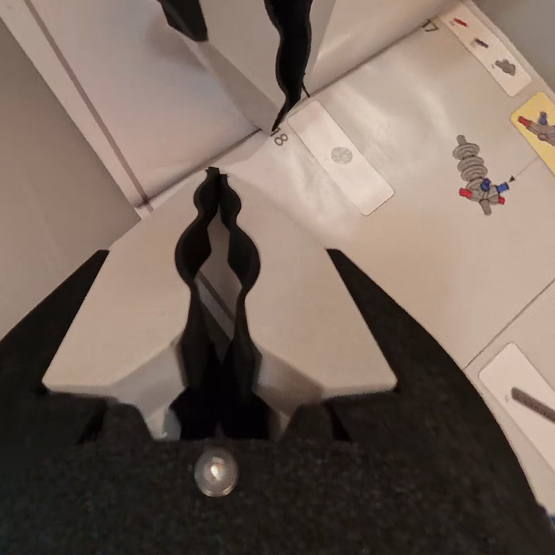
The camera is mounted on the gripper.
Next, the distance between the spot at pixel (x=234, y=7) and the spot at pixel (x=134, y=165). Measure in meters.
about 0.077 m
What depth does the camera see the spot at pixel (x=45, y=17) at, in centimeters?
about 12.5 cm
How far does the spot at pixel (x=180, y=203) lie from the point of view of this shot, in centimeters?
about 10.9 cm
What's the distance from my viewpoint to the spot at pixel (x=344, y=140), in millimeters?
about 159 mm
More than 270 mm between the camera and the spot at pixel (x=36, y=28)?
no
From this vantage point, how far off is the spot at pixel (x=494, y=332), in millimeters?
about 176 mm
